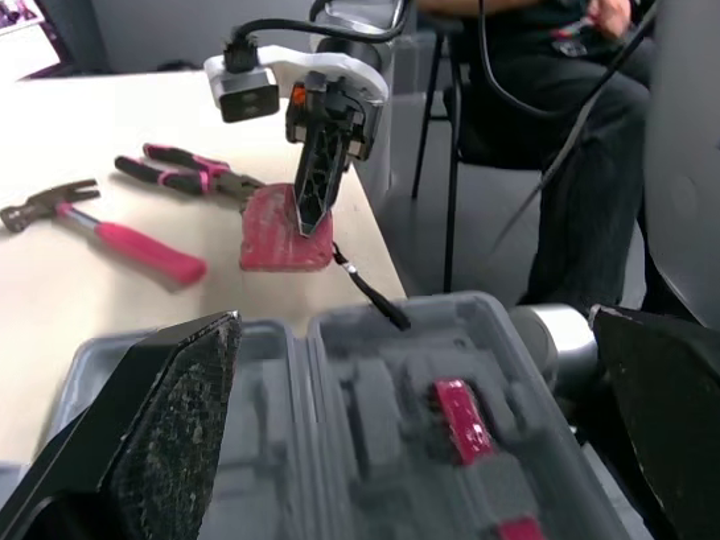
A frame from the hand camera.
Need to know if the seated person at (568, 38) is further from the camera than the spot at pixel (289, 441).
yep

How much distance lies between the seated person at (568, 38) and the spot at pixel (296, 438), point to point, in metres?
Somewhere around 1.000 m.

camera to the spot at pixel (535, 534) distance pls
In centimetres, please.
Roughly 20.5 cm from the viewpoint.

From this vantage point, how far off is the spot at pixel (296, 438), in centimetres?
Its depth is about 24.3 cm.

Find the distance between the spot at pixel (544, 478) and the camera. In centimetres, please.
That's 22.7 cm.

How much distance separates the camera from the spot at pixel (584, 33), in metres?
The depth is 0.976 m.

